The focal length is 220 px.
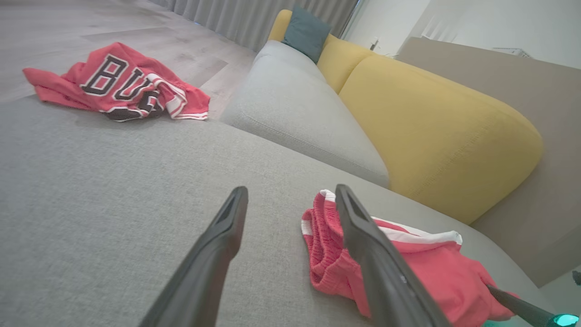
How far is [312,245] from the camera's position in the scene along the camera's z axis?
239 millimetres

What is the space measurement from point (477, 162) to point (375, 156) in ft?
0.921

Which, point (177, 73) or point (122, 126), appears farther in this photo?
point (177, 73)

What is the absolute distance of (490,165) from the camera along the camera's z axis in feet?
1.978

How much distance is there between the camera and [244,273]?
0.197 meters

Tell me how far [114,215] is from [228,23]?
372.0 cm

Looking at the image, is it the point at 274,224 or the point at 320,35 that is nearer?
the point at 274,224

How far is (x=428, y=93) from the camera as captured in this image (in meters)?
0.781

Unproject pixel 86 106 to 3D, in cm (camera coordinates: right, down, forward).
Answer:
(-26.1, -8.5, 27.2)

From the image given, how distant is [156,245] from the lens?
18.3 centimetres

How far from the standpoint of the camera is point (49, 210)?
0.167 meters

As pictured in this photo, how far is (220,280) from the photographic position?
2.77 inches

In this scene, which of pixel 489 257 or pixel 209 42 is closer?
pixel 489 257

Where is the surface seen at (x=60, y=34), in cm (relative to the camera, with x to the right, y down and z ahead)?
(-127.3, -76.5, 113.4)

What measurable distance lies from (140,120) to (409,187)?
2.380 feet

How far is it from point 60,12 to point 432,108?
7.481 feet

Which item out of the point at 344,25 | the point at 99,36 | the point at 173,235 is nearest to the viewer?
the point at 173,235

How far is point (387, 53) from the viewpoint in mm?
1797

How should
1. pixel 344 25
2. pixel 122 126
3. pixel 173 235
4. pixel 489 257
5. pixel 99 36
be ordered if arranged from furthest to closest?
pixel 344 25 → pixel 99 36 → pixel 489 257 → pixel 122 126 → pixel 173 235

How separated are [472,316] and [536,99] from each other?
89.0 cm

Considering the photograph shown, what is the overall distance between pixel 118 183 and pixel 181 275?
0.204m

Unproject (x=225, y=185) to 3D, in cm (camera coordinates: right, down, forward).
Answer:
(-7.8, 1.5, 26.9)

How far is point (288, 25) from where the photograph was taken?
7.876ft
